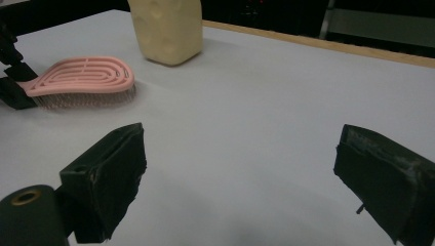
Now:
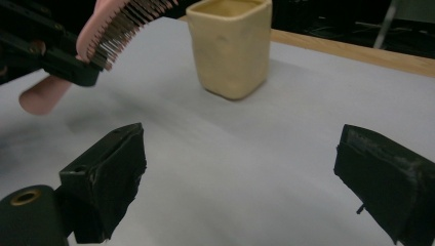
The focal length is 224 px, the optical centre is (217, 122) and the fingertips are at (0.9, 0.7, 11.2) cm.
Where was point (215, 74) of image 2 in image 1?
[153, 40]
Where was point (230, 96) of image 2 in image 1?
[168, 62]
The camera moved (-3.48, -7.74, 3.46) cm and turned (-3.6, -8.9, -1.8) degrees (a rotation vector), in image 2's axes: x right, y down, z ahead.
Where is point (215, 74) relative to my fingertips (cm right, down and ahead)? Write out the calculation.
In image 1: (153, 40)
Lens distortion: small
With the camera's turn undone = (153, 40) rotated by (3.6, 8.9, 1.8) degrees = (191, 25)
Parallax in y = 25 - 74 = -49 px
Pixels from centre = 25 - 122 = -97 px
Depth = (focal length × move down - pixels from centre × move ahead) / parallax = (224 × (-7.74) - (-97) × 3.46) / (-49) = (-1733.76 - (-335.62)) / (-49) = -1398.14 / (-49) = 28.5 cm
Right of the camera ≈ -0.1 cm
Down from the camera ≈ -6.1 cm
From the fingertips = (right, down, depth) - fingertips = (-0.1, -6.1, 28.5) - (0.9, 0.7, 11.2) = (-1.0, -6.8, 17.3) cm
Would closing now pinch that exact spot? no
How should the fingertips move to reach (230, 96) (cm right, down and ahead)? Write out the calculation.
In image 1: (168, 62)
Lens distortion: small
With the camera's turn undone = (168, 62) rotated by (3.6, 8.9, 1.8) degrees = (205, 47)
Parallax in y = 47 - 96 = -49 px
Pixels from centre = 47 - 122 = -75 px
Depth = (focal length × move down - pixels from centre × move ahead) / parallax = (224 × (-7.74) - (-75) × 3.46) / (-49) = (-1733.76 - (-259.5)) / (-49) = -1474.26 / (-49) = 30.1 cm
Right of the camera = (x - centre x) × depth / focal length = (230 - 217) × 30.1 / 224 = 1.7 cm
Down from the camera = (y - centre y) × depth / focal length = (96 - 122) × 30.1 / 224 = -3.5 cm
From the fingertips = (right, down, depth) - fingertips = (1.7, -3.5, 30.1) - (0.9, 0.7, 11.2) = (0.8, -4.2, 18.9) cm
Would closing now pinch that exact spot? no
